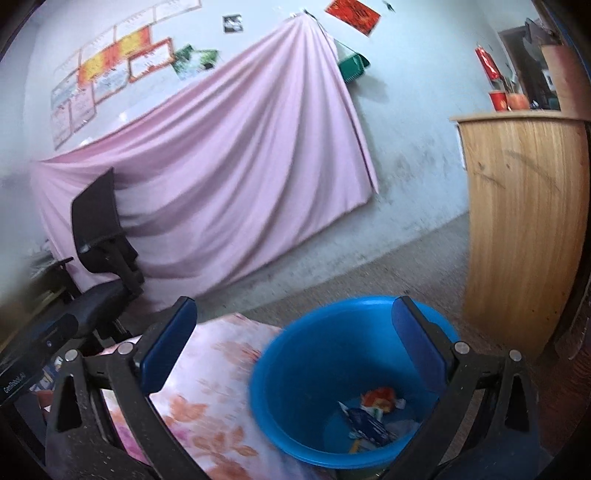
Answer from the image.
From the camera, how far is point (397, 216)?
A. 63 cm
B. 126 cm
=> B
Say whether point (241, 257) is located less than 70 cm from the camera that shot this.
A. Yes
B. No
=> B
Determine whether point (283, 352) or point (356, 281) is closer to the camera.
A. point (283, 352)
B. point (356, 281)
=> A
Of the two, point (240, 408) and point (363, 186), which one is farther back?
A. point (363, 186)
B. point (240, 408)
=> A
